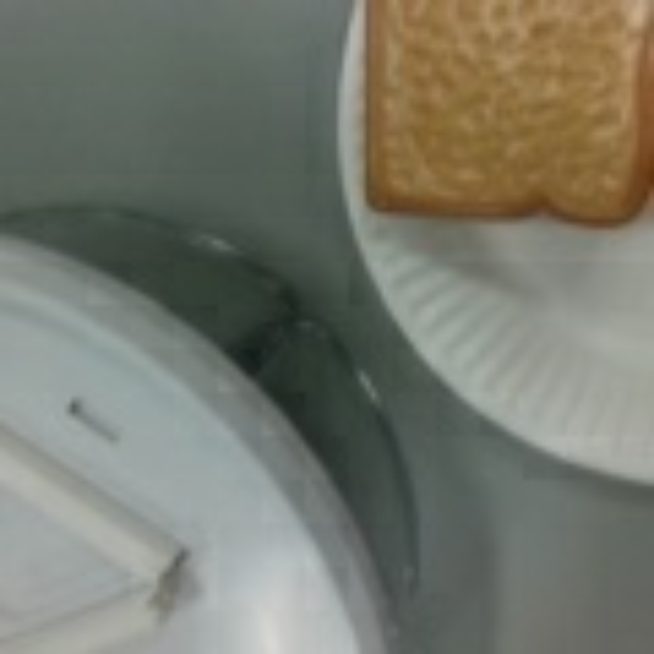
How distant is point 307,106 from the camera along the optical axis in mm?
282

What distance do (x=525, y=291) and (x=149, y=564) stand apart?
0.479 ft

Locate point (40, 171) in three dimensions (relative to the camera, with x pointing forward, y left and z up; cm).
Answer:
(30.7, 11.5, 6.7)

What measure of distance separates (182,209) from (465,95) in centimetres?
11.7

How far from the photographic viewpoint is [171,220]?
0.990ft

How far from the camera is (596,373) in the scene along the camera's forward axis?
27.4 centimetres

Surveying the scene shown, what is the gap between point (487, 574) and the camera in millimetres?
314

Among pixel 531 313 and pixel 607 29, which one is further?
pixel 531 313

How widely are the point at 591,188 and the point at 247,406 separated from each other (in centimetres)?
11.1

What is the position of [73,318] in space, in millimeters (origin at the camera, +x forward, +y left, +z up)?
(212, 72, 9)

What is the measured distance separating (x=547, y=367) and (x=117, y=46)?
7.26 inches

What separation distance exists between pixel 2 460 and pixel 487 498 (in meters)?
0.165

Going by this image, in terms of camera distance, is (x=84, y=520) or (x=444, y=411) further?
(x=444, y=411)

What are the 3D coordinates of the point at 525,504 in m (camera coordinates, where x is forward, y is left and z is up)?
(0.302, -0.063, -0.055)

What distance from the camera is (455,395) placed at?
297mm

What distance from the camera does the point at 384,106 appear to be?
242mm

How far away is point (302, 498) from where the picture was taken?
219mm

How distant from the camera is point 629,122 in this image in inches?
8.74

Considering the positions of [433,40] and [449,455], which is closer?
[433,40]

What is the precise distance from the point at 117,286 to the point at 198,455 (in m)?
0.051

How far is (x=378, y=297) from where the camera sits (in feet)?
0.961
